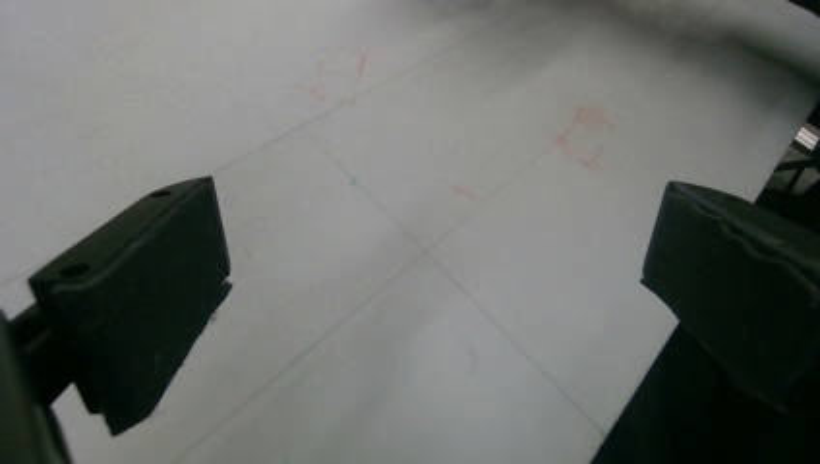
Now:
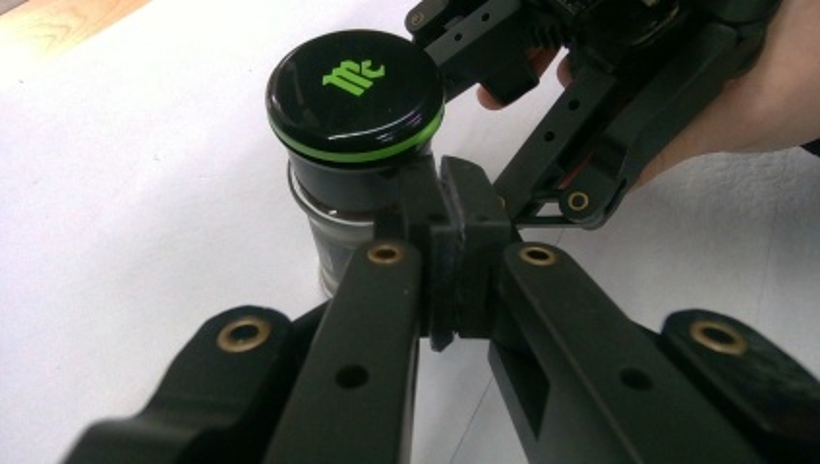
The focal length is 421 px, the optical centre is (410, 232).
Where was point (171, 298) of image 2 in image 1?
out of view
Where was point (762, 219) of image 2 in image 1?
[673, 35]
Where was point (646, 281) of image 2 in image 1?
[587, 32]
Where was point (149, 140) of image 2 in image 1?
out of view
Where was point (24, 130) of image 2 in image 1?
out of view
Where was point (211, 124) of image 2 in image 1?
out of view
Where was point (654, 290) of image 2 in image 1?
[590, 36]
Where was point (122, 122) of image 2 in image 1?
out of view
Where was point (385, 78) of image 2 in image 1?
moved
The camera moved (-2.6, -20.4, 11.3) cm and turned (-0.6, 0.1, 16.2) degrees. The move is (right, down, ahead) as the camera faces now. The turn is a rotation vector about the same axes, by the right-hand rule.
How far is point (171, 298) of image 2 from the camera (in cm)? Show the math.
Same point in image 1: out of view, so can't triangulate
Depth ≈ 17.6 cm
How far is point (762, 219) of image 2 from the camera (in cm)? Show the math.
Same point in image 1: (673, 35)
Lens distortion: small
Corrected for the turn = (673, 35) rotated by (0.6, -0.1, -16.2) degrees = (607, -36)
Parallax in y = -36 - 219 = -255 px
Pixels from centre = -36 - 232 = -268 px
Depth = (focal length * move down - pixels from centre * move ahead) / parallax = (421 * (-20.4) - (-268) * 11.3) / (-255) = (-8588.4 - (-3028.4)) / (-255) = -5560 / (-255) = 21.8 cm
